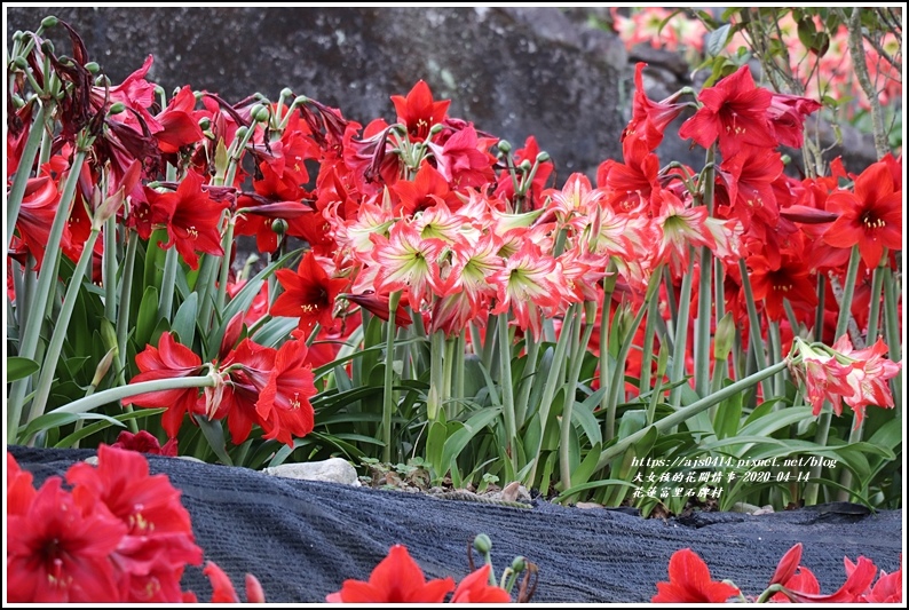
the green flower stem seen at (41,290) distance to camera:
2.35 metres
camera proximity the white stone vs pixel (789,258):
the white stone
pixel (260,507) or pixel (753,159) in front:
pixel (260,507)
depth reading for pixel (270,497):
2.17 metres
